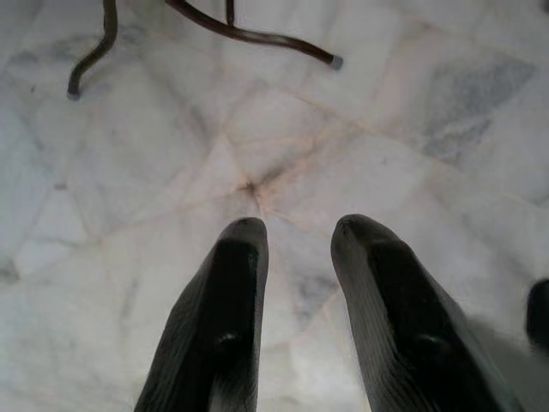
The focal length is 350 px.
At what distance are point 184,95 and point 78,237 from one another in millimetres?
419

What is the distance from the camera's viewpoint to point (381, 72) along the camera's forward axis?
0.757 m

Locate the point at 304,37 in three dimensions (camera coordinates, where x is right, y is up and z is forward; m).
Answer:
(0.065, 0.388, 0.802)

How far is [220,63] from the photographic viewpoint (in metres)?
0.826

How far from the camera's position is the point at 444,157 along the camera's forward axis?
69.0cm

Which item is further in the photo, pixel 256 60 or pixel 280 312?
pixel 256 60

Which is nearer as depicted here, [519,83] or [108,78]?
[519,83]

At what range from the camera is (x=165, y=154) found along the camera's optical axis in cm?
81.7

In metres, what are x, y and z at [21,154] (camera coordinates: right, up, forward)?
(-0.647, 0.130, 0.884)

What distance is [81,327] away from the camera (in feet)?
2.608

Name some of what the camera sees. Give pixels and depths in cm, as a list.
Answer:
- dark metal table leg (240,33): 67.0 cm

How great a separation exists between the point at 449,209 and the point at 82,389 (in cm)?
86.4

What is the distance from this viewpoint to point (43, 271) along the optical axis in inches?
32.92

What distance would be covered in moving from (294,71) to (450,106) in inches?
13.29

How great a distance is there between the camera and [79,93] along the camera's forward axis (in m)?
0.876

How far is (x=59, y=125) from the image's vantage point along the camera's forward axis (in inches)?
34.52

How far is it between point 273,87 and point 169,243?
1.365 feet
